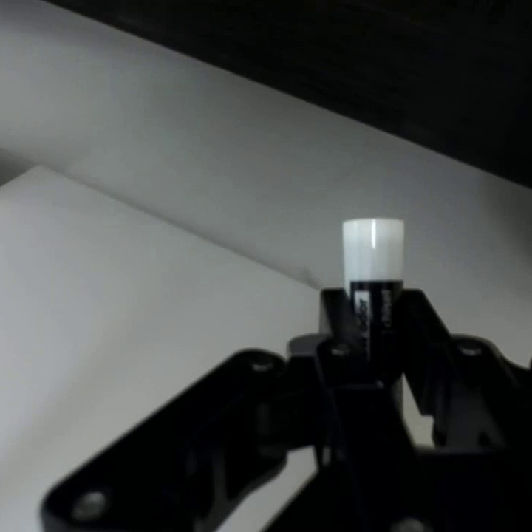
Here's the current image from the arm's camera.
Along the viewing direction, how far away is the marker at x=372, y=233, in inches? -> 6.1 inches
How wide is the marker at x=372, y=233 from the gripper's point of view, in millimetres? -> 16 millimetres
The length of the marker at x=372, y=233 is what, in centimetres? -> 4.1 centimetres
